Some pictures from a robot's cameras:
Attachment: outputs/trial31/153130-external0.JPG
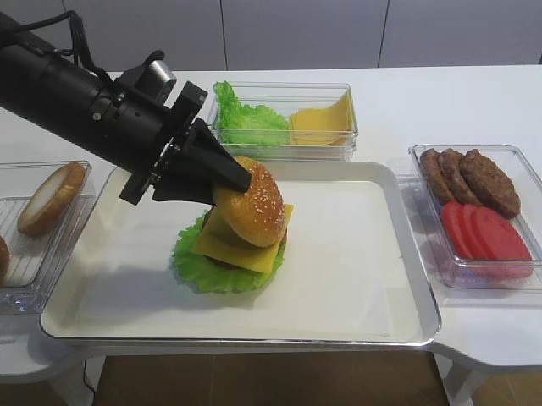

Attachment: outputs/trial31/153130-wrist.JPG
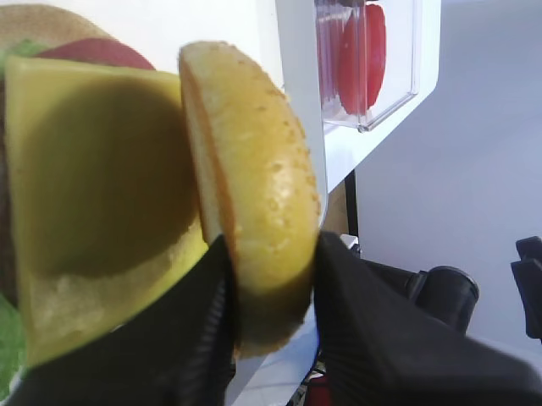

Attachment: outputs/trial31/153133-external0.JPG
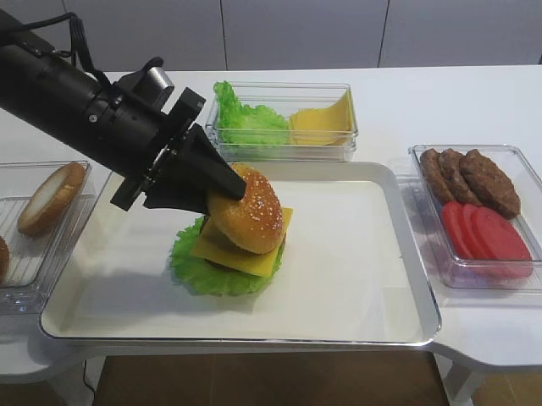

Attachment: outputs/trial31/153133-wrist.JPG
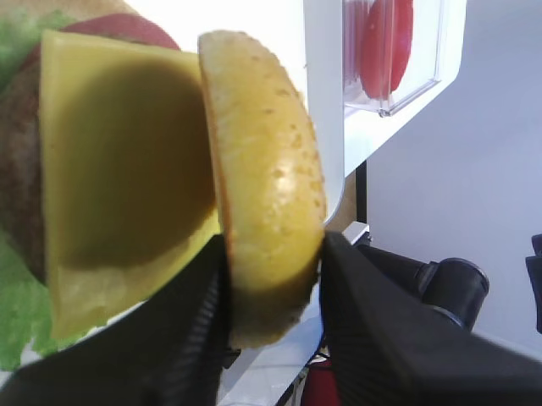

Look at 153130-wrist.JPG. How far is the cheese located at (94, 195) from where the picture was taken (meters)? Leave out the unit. 0.129
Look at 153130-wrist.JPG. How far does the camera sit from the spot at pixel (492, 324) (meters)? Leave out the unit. 2.442
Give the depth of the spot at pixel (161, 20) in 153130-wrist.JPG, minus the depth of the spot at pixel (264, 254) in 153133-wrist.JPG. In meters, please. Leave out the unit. 0.106
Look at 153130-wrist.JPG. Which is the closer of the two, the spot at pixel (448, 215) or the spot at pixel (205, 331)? spot at pixel (205, 331)
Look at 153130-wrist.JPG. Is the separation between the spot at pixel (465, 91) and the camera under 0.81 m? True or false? false
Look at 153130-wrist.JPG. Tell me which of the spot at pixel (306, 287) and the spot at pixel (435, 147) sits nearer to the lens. spot at pixel (306, 287)
